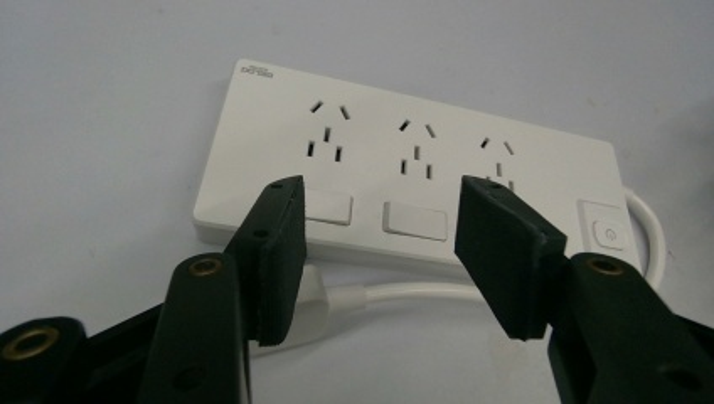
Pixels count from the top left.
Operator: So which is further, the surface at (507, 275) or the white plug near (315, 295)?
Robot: The white plug near (315, 295)
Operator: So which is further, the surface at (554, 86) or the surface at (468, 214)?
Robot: The surface at (554, 86)
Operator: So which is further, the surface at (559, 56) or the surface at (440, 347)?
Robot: The surface at (559, 56)
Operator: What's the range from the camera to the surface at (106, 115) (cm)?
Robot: Approximately 17.5 centimetres
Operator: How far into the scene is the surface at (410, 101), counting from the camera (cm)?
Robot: Approximately 18.7 centimetres
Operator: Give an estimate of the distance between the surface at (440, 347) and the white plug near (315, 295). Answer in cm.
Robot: Approximately 7.2 centimetres
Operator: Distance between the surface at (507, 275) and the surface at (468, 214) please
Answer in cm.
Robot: Approximately 2.2 centimetres
